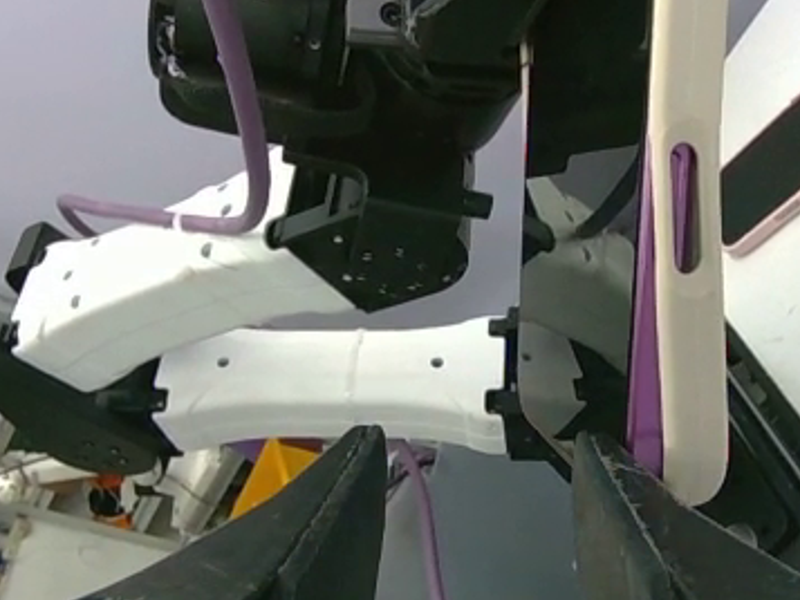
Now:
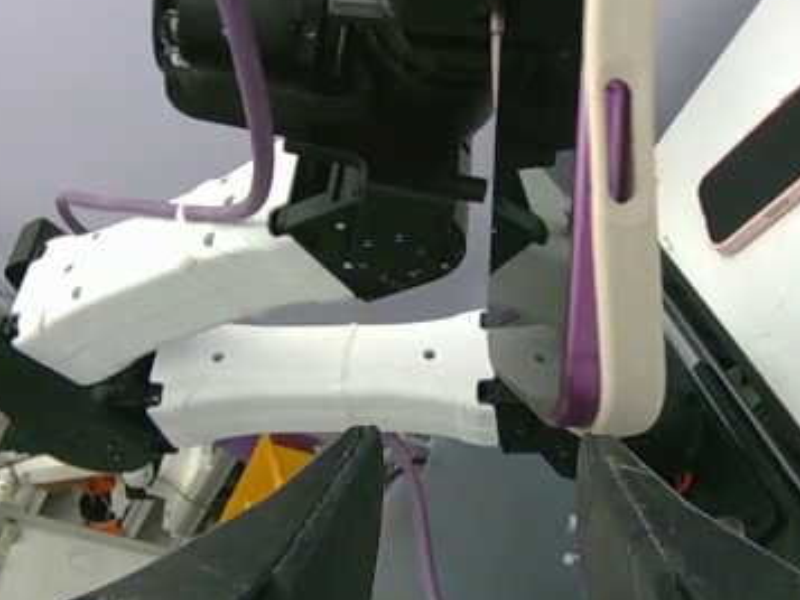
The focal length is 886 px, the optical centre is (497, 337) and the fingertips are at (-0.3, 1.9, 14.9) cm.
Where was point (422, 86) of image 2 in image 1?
[431, 102]
